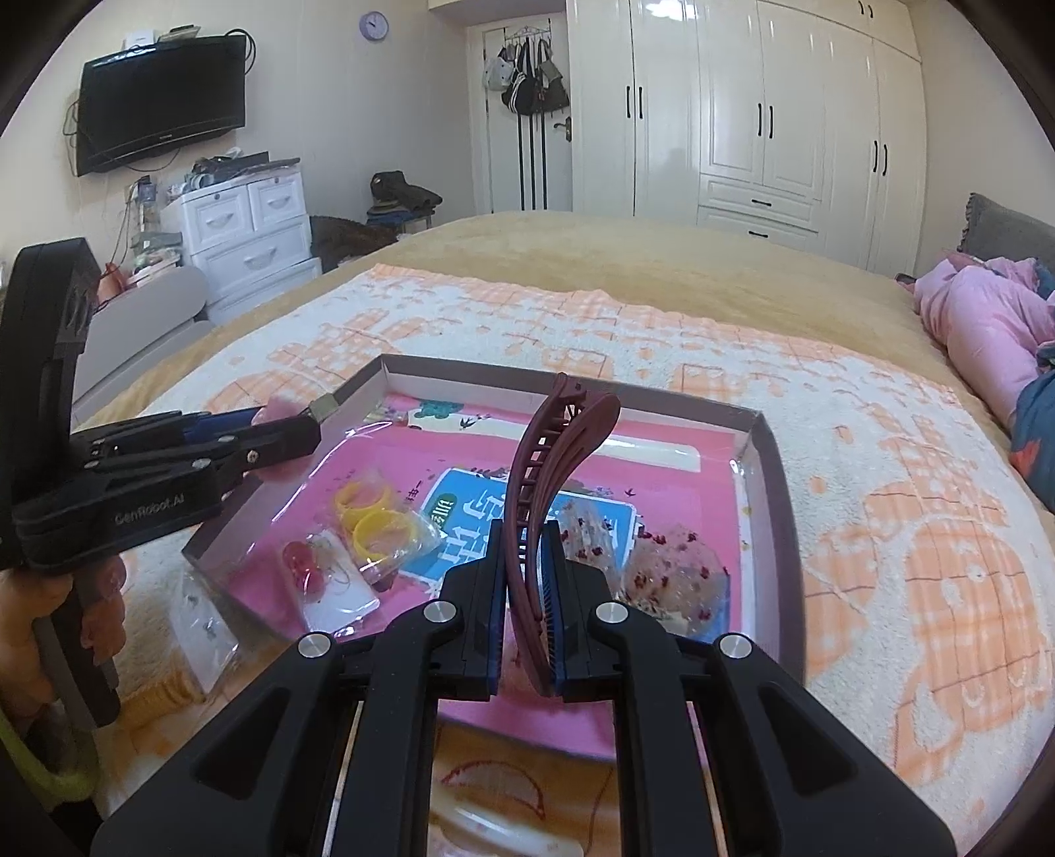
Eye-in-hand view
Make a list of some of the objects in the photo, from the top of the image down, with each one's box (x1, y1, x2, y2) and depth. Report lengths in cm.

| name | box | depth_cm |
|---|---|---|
| white drawer cabinet | [162, 168, 321, 324] | 109.1 |
| clear plastic bag | [334, 471, 443, 591] | 20.4 |
| yellow ring | [334, 481, 392, 535] | 21.3 |
| clear plastic bag | [551, 494, 623, 596] | 16.5 |
| yellow ring | [353, 510, 416, 563] | 20.8 |
| clear plastic bag | [620, 524, 731, 641] | 14.4 |
| clear plastic bag | [281, 529, 380, 635] | 17.6 |

